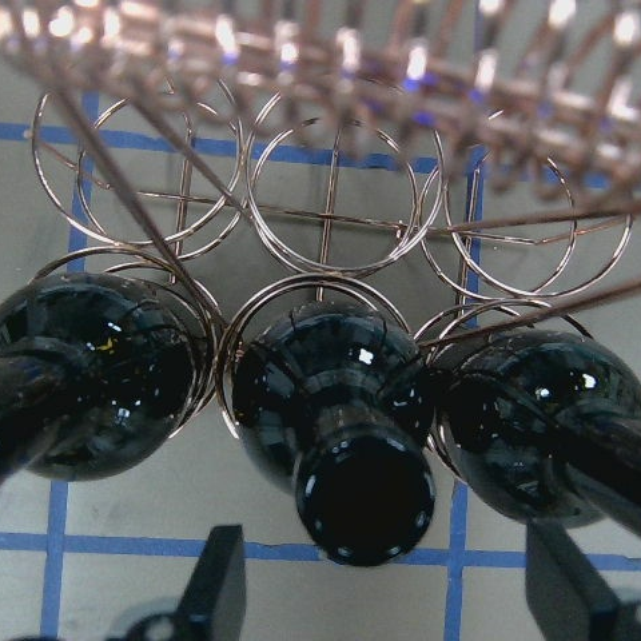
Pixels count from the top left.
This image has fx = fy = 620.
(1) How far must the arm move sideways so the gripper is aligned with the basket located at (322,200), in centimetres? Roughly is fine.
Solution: left by 2 centimetres
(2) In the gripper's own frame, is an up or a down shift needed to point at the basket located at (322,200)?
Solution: up
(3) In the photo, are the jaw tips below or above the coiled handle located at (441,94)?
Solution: below
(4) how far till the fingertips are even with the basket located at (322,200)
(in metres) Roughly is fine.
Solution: 0.23 metres
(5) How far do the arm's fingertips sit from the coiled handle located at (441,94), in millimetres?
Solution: 125 millimetres
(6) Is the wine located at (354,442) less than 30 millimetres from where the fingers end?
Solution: no
